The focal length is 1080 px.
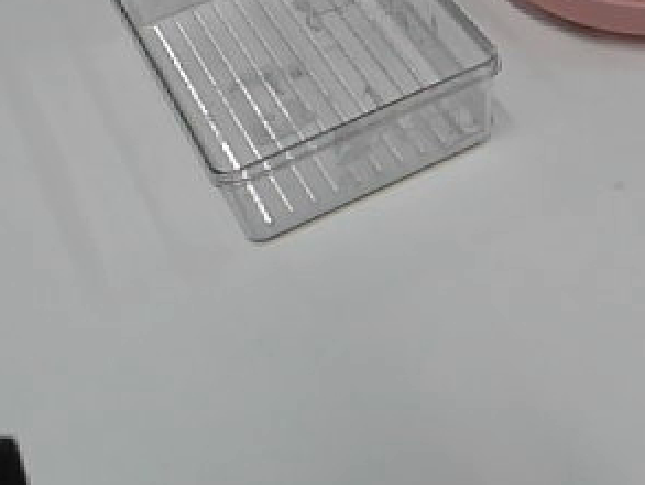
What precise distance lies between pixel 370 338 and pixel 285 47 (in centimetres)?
18.9

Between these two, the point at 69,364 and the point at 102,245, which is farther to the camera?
the point at 102,245

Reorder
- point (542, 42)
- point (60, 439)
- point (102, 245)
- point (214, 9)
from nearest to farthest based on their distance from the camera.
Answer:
point (60, 439)
point (102, 245)
point (542, 42)
point (214, 9)

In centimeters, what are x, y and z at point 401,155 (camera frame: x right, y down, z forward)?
(3.5, -3.8, 47.7)

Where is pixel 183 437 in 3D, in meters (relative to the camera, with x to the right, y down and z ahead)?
(-0.052, 0.073, 0.422)

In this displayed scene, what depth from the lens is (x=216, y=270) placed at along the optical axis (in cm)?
47.3

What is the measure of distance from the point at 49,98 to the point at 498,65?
0.773 feet

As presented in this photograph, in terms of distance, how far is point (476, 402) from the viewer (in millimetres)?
408

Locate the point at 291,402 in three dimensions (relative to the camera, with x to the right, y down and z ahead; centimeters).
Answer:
(-1.1, 6.1, 42.3)

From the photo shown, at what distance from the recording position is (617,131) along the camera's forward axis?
484mm

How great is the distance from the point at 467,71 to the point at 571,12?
100 millimetres

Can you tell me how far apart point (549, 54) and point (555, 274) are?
13.7cm

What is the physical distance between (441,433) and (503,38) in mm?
224

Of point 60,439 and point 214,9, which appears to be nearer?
point 60,439

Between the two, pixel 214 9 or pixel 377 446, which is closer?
pixel 377 446

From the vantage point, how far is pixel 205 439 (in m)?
0.419

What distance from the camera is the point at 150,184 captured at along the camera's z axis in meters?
0.512

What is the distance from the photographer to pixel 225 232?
48.6 cm

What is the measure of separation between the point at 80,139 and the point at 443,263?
7.70 inches

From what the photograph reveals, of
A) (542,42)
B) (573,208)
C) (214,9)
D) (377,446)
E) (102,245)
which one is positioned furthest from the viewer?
(214,9)

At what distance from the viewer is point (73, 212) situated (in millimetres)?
509

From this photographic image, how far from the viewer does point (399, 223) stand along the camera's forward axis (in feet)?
1.546

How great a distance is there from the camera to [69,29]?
1.960 feet
